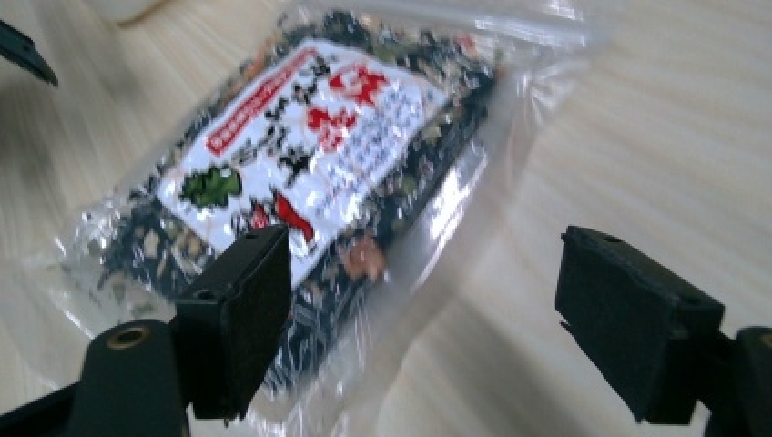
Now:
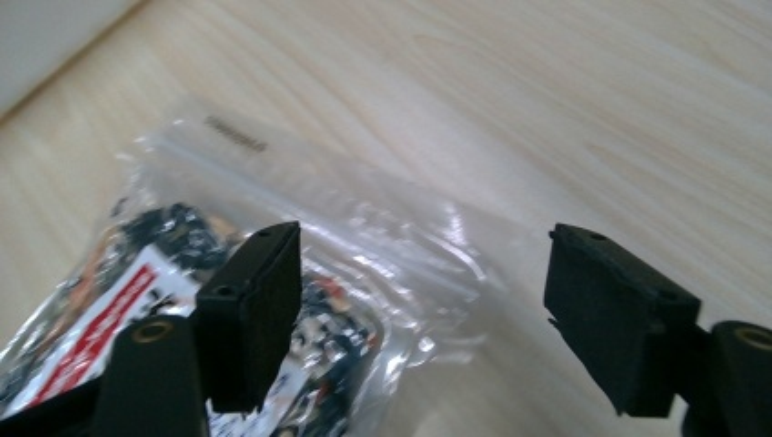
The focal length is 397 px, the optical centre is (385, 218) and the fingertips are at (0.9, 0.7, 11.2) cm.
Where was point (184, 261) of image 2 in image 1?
[341, 40]
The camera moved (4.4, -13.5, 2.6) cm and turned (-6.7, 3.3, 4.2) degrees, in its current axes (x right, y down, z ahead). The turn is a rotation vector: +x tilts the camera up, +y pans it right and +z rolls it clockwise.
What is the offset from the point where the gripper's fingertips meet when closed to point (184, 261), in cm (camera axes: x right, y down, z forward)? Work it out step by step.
Same point in image 1: (341, 40)
Lens distortion: small
Without the rotation = (341, 40) rotated by (6.7, -3.3, -4.2) degrees = (298, -16)
Disparity in y = -16 − 261 = -277 px
Pixels from centre = -16 − 218 = -234 px
Depth = (focal length × move down − pixels from centre × move ahead) ÷ disparity = (397 × (-13.5) − (-234) × 2.6) ÷ (-277) = (-5359.5 − (-608.4)) ÷ (-277) = -4751.1 ÷ (-277) = 17.2 cm
Right of the camera = (x − centre x) × depth ÷ focal length = (184 − 385) × 17.2 ÷ 397 = -8.7 cm
Down from the camera = (y − centre y) × depth ÷ focal length = (261 − 218) × 17.2 ÷ 397 = 1.9 cm
Offset = (right, down, depth) − fingertips = (-8.7, 1.9, 17.2) − (0.9, 0.7, 11.2) = (-9.6, 1.2, 6.0) cm
Between the fingers? no
